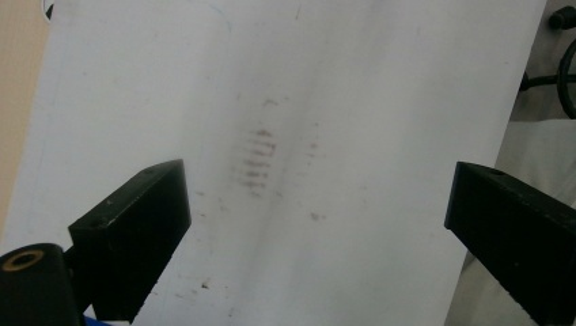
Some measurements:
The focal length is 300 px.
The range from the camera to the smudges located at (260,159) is 315 millimetres.
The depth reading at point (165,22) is 316 millimetres.
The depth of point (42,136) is 331 millimetres.
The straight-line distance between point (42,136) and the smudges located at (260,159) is 250 millimetres.
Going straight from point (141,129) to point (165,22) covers 119 millimetres.
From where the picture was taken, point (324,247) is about 314 millimetres away.
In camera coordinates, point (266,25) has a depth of 309 millimetres.
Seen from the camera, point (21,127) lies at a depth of 338 millimetres.
